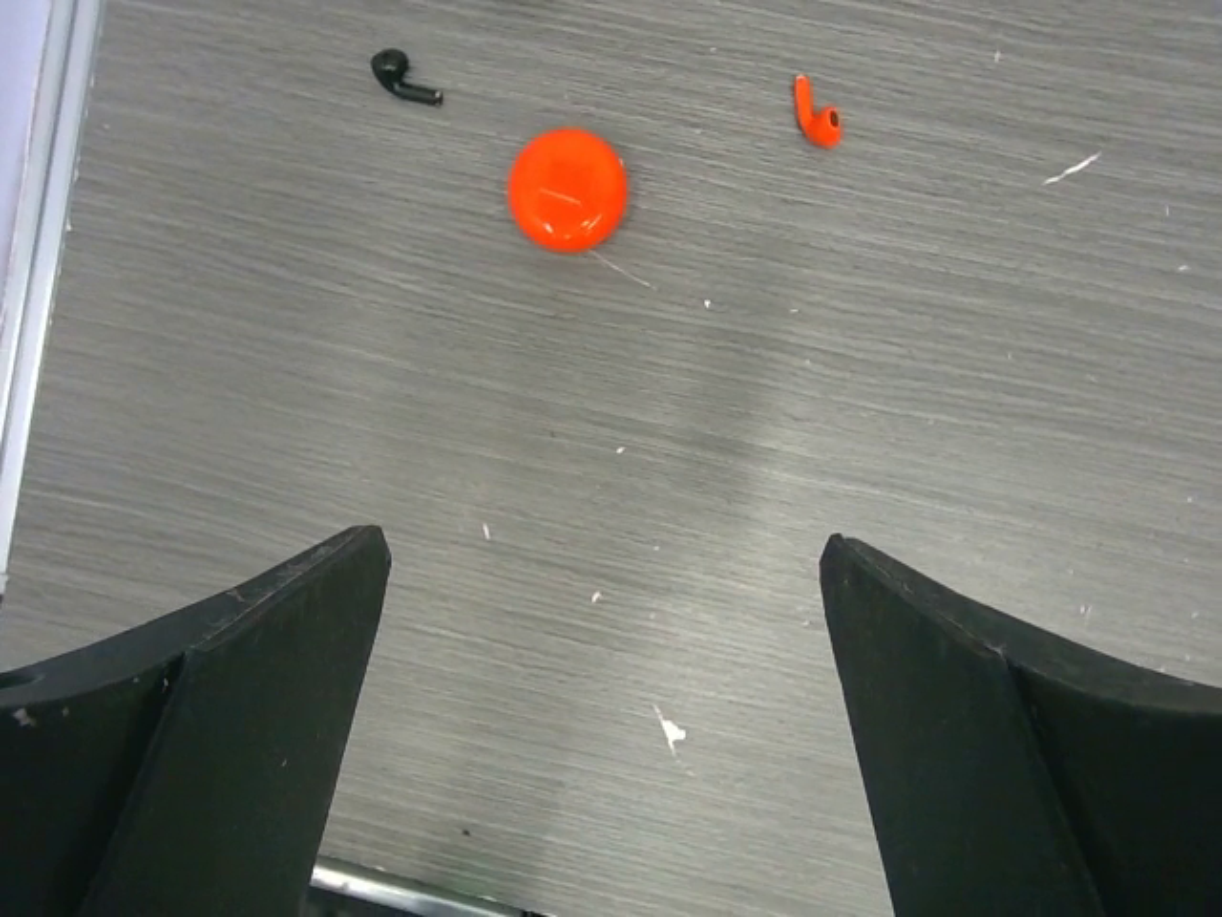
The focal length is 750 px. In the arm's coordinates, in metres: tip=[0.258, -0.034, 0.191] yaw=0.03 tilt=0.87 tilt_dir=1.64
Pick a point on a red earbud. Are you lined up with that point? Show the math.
Red earbud: at (821, 132)
Going straight down, the gripper lands at: (623, 494)
Gap right in the picture ≈ 0.080 m
Gap up in the picture ≈ 0.150 m
Picture right, in the arm's axes = (cos(yaw), sin(yaw)) = (cos(0.03), sin(0.03)) = (1.000, 0.030)
Picture up, in the arm's axes = (-sin(yaw), cos(yaw)) = (-0.030, 1.000)
Move = gap right × picture right + gap up × picture up = 0.080 × (1.000, 0.030) + 0.150 × (-0.030, 1.000) = (0.075, 0.152) m
Target = tip + move = (0.258, -0.034) + (0.075, 0.152) = (0.333, 0.118) m
Distance to move = √(0.075² + 0.152²) = 0.169 m
Lined up (within 0.02 m)? 0.169 ≥ 0.02, so no
